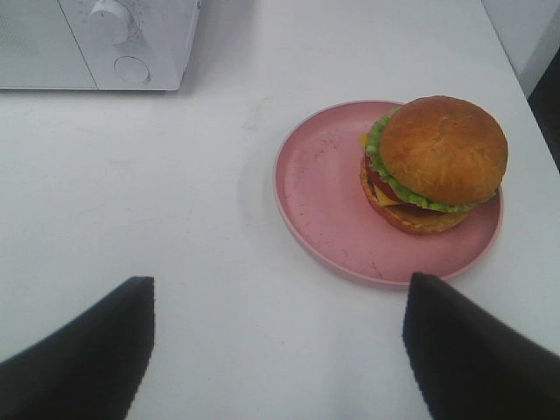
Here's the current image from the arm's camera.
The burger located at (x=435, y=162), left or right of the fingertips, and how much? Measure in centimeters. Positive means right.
12.3
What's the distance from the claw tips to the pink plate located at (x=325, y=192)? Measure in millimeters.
306
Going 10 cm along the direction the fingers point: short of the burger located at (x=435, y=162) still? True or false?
true
